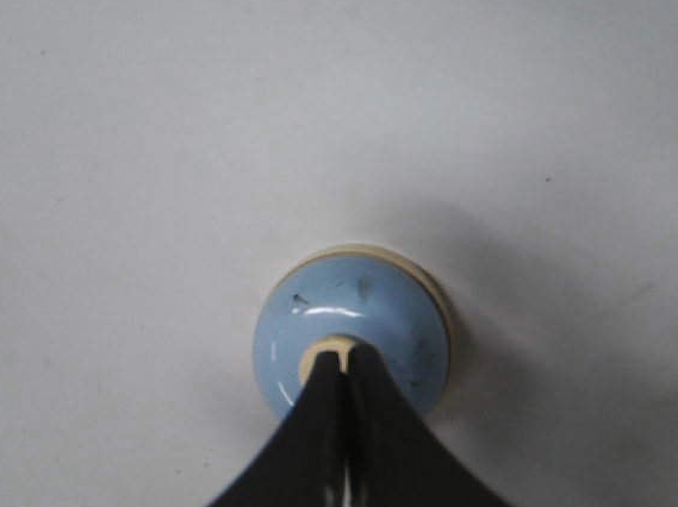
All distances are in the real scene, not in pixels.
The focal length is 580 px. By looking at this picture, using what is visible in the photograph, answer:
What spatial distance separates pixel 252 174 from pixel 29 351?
0.306 ft

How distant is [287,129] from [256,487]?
0.408ft

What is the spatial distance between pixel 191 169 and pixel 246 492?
129 mm

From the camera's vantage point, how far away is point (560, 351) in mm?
169

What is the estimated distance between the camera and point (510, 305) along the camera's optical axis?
170mm

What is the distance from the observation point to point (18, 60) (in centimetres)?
18.9

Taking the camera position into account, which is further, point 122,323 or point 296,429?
point 122,323

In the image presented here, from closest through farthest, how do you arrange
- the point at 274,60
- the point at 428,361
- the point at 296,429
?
the point at 296,429 → the point at 428,361 → the point at 274,60

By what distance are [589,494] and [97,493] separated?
0.151 m

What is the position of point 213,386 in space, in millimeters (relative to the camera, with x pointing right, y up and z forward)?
(-39, -41, 184)

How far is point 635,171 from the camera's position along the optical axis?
6.43 inches

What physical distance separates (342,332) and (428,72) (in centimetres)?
8.1

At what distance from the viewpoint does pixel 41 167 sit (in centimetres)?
18.9

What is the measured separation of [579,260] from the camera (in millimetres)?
167

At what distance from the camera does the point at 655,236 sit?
164mm

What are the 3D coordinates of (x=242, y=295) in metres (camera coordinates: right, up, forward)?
(-0.030, -0.013, 0.181)

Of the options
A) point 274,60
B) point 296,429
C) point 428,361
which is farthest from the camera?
point 274,60

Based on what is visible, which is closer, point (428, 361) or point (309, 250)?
point (428, 361)

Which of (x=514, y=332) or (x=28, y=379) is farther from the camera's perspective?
(x=28, y=379)

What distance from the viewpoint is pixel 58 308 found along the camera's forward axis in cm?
19.1

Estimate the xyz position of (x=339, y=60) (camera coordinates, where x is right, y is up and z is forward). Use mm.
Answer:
(0, 58, 174)

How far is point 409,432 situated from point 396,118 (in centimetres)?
11.0

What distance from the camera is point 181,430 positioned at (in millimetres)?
187
